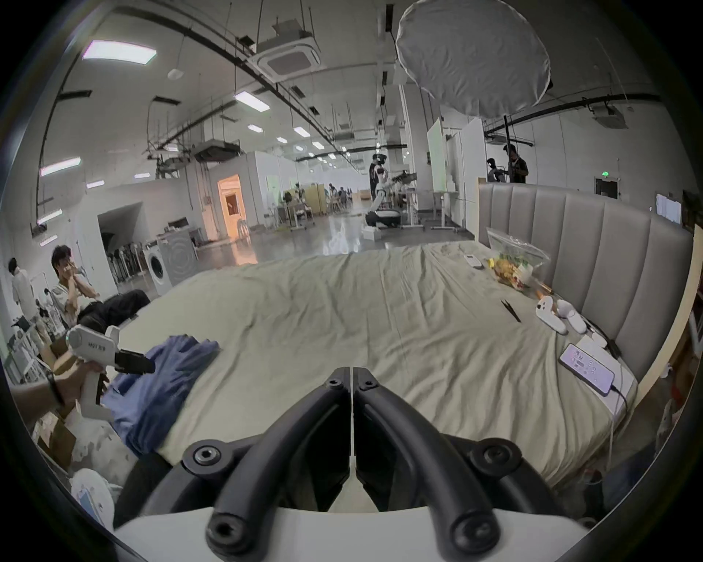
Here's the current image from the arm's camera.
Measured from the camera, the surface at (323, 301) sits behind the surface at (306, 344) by 186 mm.
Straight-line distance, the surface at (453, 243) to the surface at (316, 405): 1218 mm.
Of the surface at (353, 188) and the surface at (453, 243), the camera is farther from the surface at (353, 188).
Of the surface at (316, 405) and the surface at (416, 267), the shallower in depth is the surface at (316, 405).
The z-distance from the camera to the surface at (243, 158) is 5704 mm.
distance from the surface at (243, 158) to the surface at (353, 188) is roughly 4031 mm
